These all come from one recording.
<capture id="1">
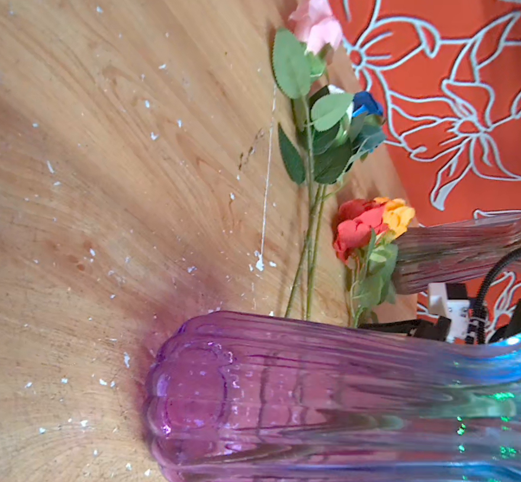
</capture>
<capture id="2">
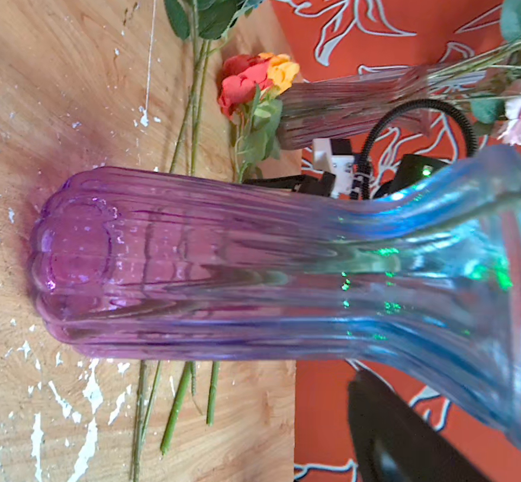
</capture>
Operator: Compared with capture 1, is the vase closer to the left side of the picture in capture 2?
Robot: Yes.
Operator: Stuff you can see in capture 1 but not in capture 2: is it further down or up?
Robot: Up.
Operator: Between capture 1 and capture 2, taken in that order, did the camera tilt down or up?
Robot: Down.
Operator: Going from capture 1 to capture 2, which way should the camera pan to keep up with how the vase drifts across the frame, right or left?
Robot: Left.
